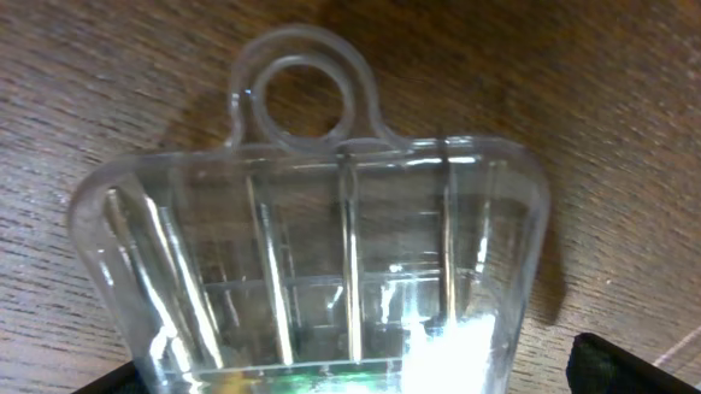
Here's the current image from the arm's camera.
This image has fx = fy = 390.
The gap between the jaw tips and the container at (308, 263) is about 3.3 cm.
